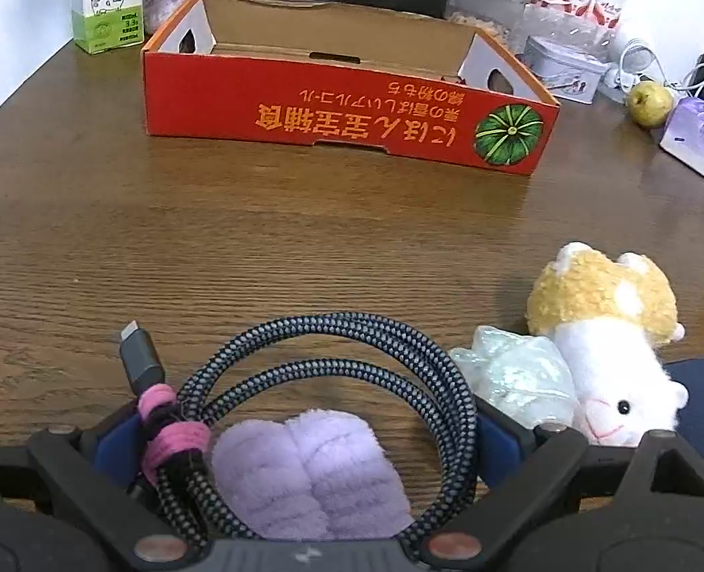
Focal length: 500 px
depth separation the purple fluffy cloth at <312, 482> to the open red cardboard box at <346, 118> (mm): 215
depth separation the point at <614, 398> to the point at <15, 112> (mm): 171
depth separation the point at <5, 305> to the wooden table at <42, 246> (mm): 35
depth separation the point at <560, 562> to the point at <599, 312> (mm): 170
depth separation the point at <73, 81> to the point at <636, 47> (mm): 197
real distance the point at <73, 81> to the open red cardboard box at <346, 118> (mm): 295
